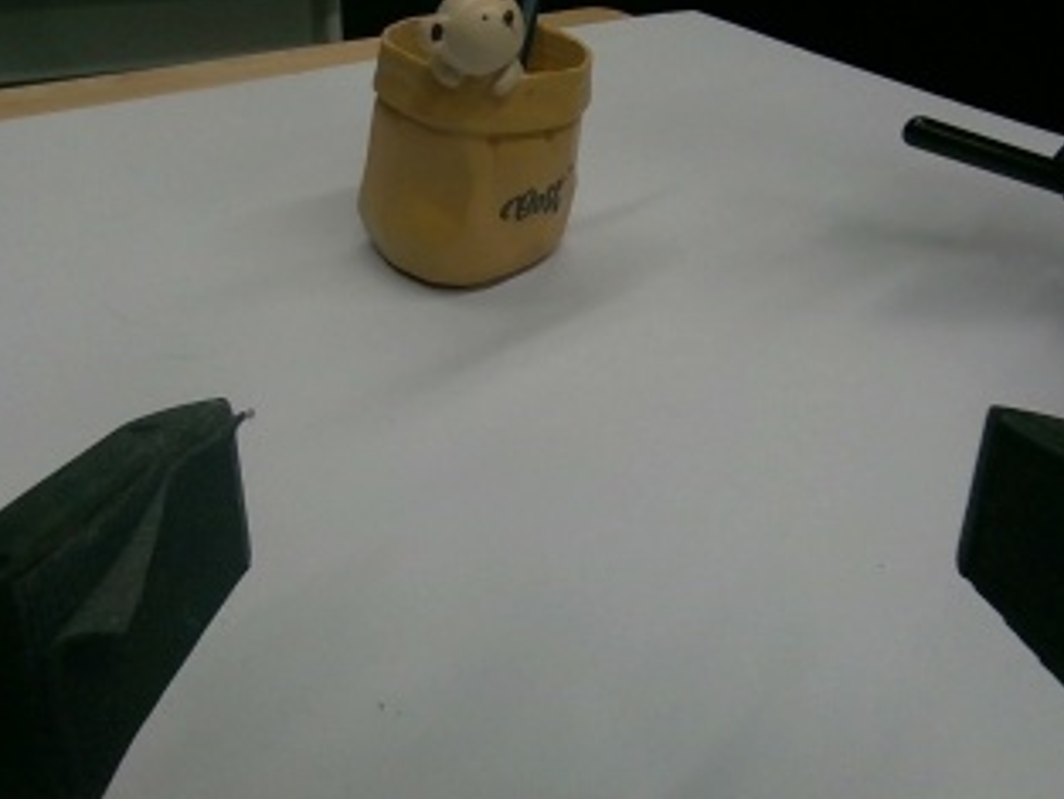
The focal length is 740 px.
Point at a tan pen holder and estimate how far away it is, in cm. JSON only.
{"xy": [467, 171], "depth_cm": 24.7}
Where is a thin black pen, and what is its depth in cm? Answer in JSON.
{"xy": [1001, 158], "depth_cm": 29.7}
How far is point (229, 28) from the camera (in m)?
1.62
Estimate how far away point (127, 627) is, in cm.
6.7
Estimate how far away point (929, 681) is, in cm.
17.6
